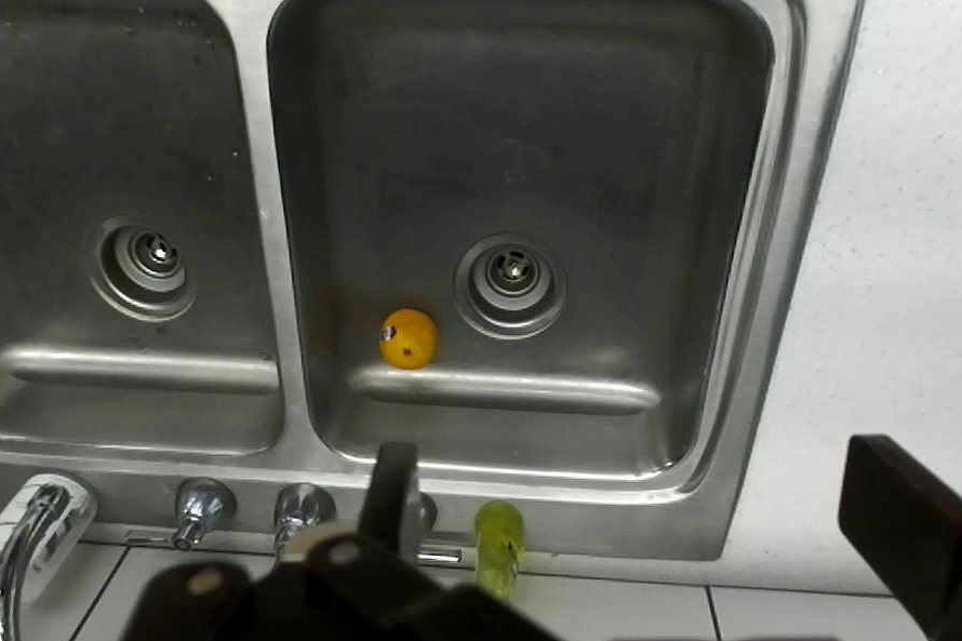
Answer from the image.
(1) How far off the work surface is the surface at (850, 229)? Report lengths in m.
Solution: Approximately 0.000 m
